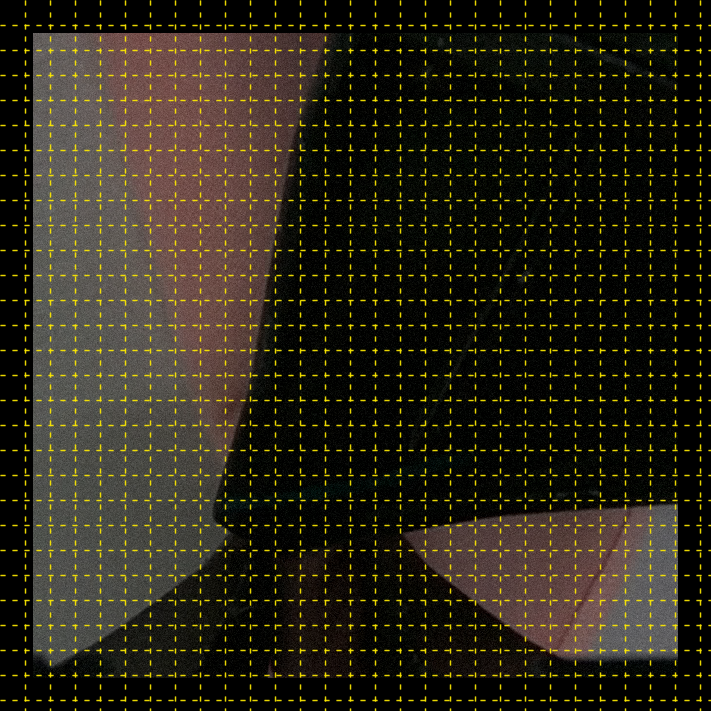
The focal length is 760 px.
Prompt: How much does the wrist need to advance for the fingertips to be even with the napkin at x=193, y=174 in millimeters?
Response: 31 mm

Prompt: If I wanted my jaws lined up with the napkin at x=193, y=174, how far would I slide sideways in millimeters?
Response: 19 mm to the left

